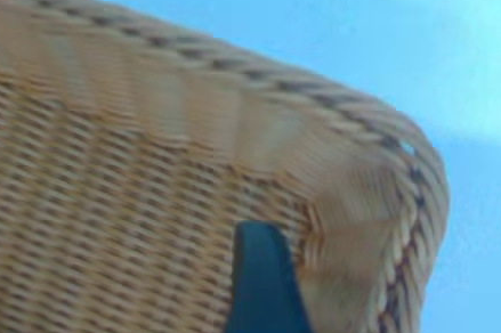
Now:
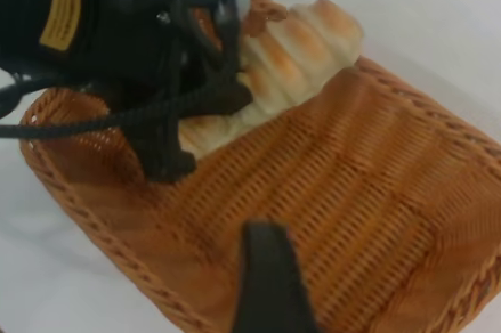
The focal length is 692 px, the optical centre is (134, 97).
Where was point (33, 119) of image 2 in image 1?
out of view
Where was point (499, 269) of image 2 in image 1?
[398, 309]
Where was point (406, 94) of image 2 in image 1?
[172, 42]
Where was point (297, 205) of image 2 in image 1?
[108, 235]
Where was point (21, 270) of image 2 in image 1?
out of view
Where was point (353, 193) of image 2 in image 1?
[176, 187]
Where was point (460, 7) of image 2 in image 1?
out of view
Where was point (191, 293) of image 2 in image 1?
out of view
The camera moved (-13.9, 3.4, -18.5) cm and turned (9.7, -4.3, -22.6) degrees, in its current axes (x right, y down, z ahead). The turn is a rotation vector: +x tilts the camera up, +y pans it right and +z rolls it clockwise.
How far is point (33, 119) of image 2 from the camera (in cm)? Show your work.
In image 1: out of view, so can't triangulate
Depth by eye ≈ 48.2 cm
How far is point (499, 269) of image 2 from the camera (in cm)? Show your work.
In image 1: (398, 309)
Lens distortion: small
Corrected for the turn = (398, 309) rotated by (-9.7, 4.3, 22.6) degrees = (344, 560)
Parallax in y = 560 - 269 = 291 px
Pixels from centre = 560 - 97 = 463 px
Depth = (focal length * move down - pixels from centre * move ahead) / parallax = (692 * 3.4 - 463 * (-18.5)) / 291 = (2352.8 - (-8565.5)) / 291 = 10918.3 / 291 = 37.5 cm
